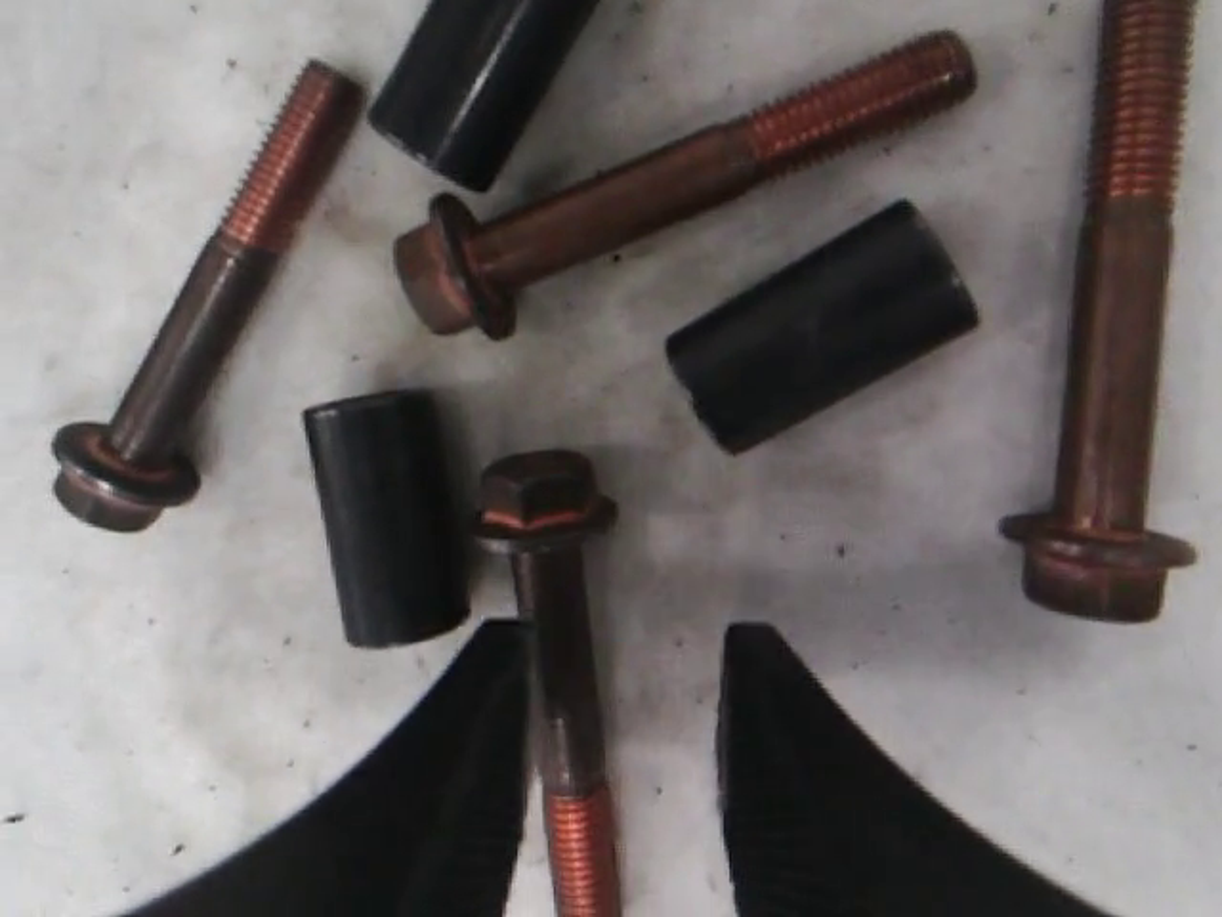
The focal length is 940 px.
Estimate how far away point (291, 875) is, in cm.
6.4
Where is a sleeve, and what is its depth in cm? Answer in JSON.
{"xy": [386, 518], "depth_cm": 12.6}
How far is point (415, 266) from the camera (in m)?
0.120
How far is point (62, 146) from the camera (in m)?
0.146
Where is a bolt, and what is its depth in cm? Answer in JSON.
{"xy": [550, 631], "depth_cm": 12.8}
